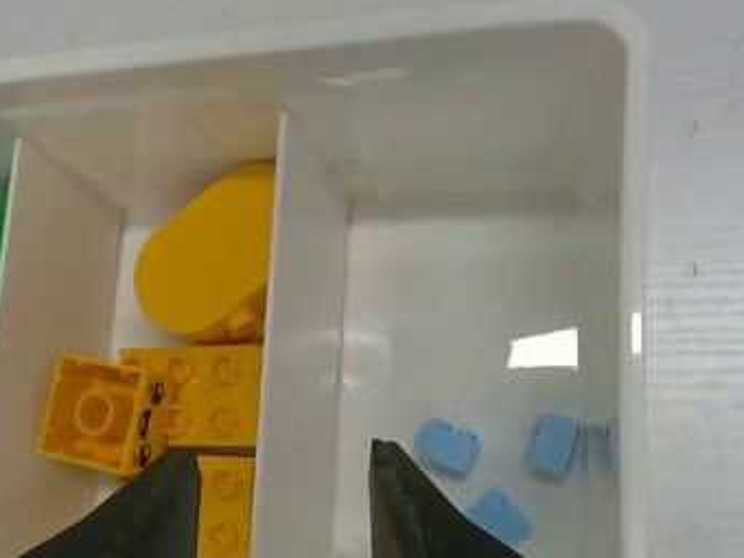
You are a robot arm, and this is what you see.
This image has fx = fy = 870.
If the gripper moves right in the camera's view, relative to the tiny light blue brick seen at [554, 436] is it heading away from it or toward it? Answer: toward it
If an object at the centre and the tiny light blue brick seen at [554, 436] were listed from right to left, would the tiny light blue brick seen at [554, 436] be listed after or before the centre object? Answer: before
